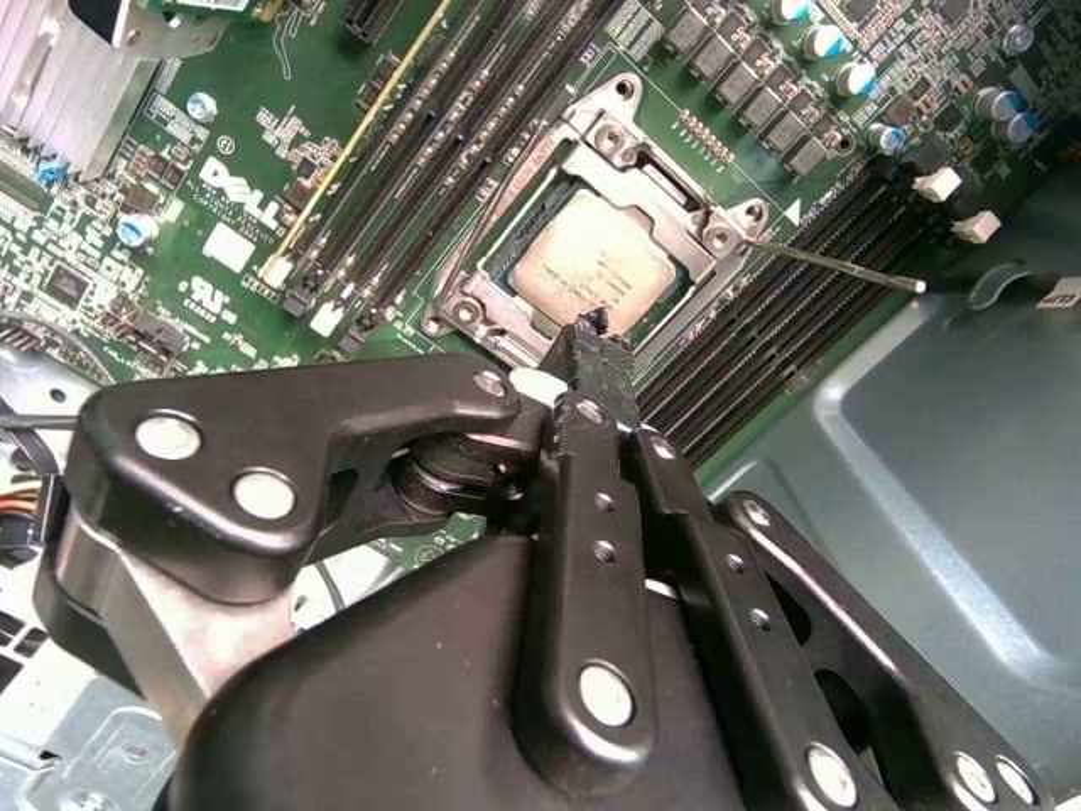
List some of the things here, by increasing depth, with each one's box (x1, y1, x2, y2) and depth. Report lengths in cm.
green computer motherboard: [0, 0, 1081, 475], 17.8 cm
silver metal heatsink: [0, 0, 226, 177], 18.1 cm
cylindrical capacitor: [802, 24, 845, 59], 18.1 cm
cylindrical capacitor: [834, 61, 877, 96], 18.6 cm
cylindrical capacitor: [1002, 24, 1035, 57], 18.8 cm
black memory slot: [350, 0, 573, 289], 19.0 cm
cylindrical capacitor: [975, 88, 1024, 122], 19.1 cm
cylindrical capacitor: [993, 113, 1039, 145], 19.2 cm
black memory slot: [365, 0, 618, 316], 19.2 cm
cylindrical capacitor: [866, 123, 905, 155], 19.4 cm
cylindrical capacitor: [117, 213, 160, 250], 20.3 cm
metal CPU socket: [510, 189, 677, 335], 20.8 cm

